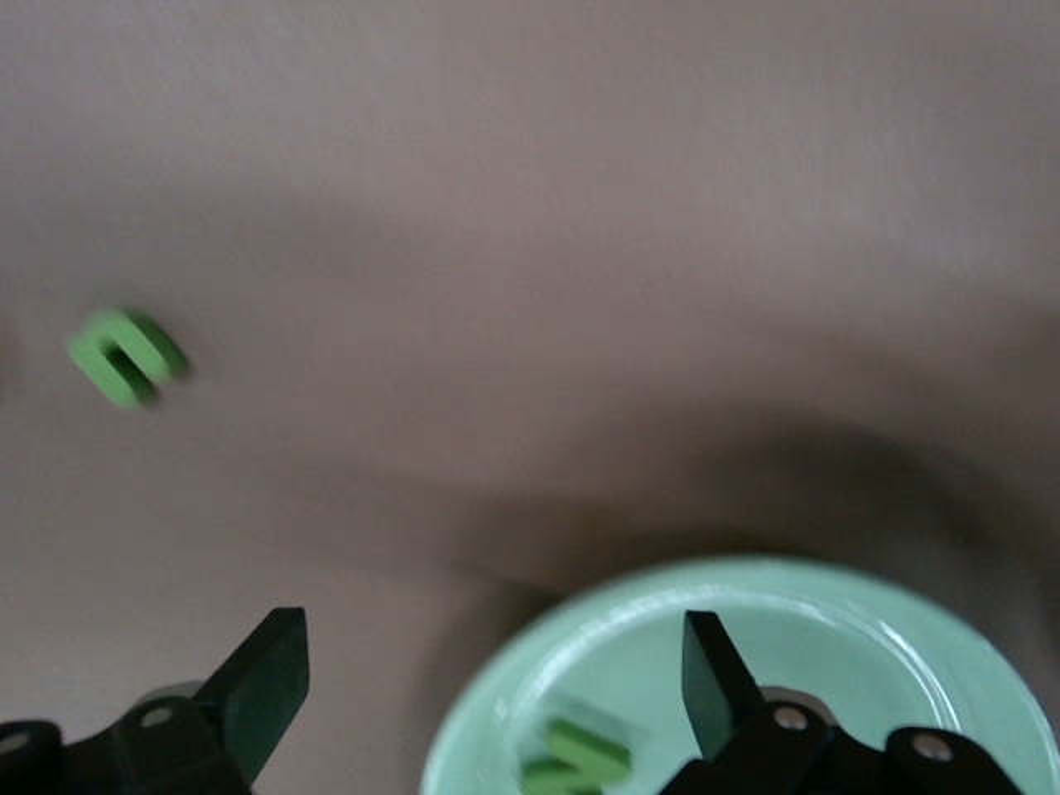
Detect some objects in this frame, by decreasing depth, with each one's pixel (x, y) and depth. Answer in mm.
1. light green plate: [881, 656], 206 mm
2. green letter: [125, 355], 194 mm

